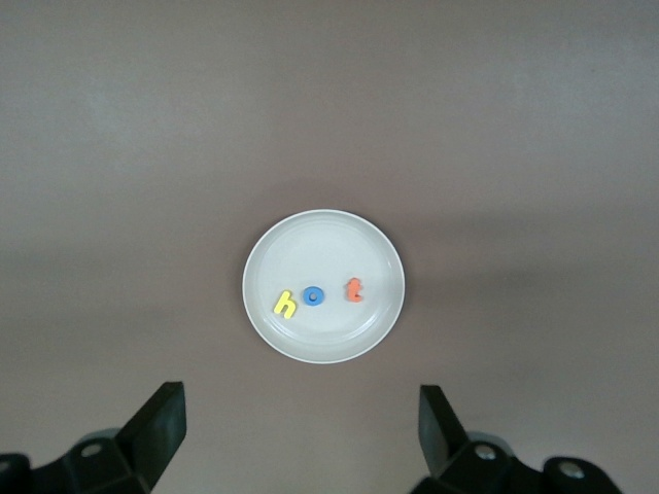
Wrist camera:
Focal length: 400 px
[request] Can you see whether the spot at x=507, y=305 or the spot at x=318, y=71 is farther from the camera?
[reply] The spot at x=507, y=305.
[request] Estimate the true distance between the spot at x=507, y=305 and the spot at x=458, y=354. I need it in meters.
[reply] 0.092 m.
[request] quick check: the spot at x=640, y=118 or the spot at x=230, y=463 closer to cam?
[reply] The spot at x=640, y=118.
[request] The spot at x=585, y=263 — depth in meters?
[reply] 0.512 m.
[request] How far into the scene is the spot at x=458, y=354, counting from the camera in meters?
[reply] 0.536 m.
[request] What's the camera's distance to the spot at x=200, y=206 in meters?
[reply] 0.482 m.
